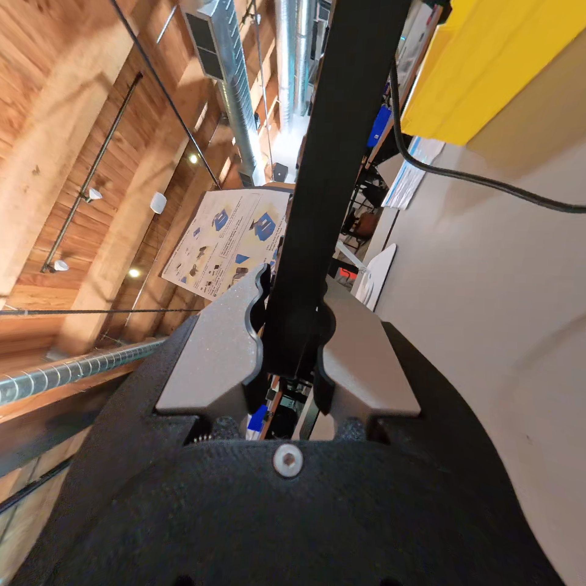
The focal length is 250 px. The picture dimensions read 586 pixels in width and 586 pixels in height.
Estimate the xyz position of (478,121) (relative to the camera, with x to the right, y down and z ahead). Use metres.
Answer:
(0.249, -0.230, 0.330)

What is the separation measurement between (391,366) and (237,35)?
159.26 inches

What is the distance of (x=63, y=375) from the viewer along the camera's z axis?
7.877ft

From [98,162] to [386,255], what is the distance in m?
3.403

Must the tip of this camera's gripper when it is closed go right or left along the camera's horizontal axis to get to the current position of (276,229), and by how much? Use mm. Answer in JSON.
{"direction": "left", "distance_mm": 36}

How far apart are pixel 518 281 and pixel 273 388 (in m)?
1.838

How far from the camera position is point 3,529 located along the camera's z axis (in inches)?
134.25

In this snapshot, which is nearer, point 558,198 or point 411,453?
point 411,453

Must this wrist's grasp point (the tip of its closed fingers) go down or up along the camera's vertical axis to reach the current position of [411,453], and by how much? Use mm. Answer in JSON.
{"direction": "down", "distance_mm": 50}

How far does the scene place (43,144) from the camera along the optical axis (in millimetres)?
2015

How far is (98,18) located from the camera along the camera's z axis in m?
2.085

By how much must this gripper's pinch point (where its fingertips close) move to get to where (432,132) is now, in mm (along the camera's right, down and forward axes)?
(206, -222, 209)

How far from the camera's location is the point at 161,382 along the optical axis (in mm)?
70

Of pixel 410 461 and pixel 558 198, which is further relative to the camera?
pixel 558 198

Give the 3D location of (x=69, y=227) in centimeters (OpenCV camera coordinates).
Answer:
(-248.1, -73.0, 272.9)

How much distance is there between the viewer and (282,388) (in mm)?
1772

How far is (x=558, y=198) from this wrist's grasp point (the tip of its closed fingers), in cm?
20.3

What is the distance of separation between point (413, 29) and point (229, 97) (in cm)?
229.9

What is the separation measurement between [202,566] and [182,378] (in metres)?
0.041

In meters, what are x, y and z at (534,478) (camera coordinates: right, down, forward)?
(0.124, 0.095, 0.126)

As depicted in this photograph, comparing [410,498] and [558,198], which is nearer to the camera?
[410,498]

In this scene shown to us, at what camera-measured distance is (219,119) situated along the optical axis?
464.1cm

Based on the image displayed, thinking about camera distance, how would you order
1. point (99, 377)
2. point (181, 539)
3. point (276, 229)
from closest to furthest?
point (181, 539)
point (276, 229)
point (99, 377)

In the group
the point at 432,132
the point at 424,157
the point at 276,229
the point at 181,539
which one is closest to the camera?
the point at 181,539

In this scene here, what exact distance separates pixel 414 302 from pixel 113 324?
4.877m

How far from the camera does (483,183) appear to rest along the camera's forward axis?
0.201m

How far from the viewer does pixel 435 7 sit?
6.906 feet
